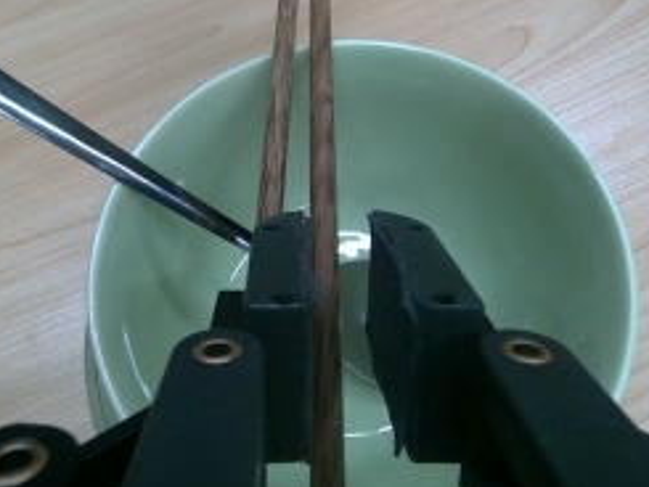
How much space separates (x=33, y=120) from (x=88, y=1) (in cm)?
16.0

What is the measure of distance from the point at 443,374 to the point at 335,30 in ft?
0.655

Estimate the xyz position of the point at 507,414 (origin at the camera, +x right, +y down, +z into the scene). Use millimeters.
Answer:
(20, 19, 65)

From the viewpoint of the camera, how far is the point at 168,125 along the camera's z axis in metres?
0.143

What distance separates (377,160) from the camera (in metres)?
0.178

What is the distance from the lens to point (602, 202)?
0.133 metres

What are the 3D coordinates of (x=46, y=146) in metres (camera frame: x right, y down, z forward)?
(-0.112, -0.039, 0.223)

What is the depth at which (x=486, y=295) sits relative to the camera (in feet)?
0.584

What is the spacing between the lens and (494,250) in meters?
0.171

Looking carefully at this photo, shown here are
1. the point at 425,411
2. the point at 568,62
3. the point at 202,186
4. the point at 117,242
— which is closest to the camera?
the point at 425,411

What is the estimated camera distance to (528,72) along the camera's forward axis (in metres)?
0.236

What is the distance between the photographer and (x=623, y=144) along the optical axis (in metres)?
0.222

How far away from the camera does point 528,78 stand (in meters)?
0.235

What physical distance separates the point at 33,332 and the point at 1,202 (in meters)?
0.056

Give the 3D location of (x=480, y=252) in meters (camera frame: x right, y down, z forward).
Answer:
(0.046, 0.003, 0.177)

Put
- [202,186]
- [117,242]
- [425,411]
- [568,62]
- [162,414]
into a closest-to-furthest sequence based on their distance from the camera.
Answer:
[162,414] → [425,411] → [117,242] → [202,186] → [568,62]

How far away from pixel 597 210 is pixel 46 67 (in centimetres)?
22.1

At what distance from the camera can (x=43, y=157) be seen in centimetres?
22.1

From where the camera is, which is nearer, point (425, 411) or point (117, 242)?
point (425, 411)

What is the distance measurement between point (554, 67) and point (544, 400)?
20.5cm

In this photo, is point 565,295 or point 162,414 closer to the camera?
point 162,414

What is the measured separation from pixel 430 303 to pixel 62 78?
0.710ft

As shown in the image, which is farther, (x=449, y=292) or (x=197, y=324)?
(x=197, y=324)
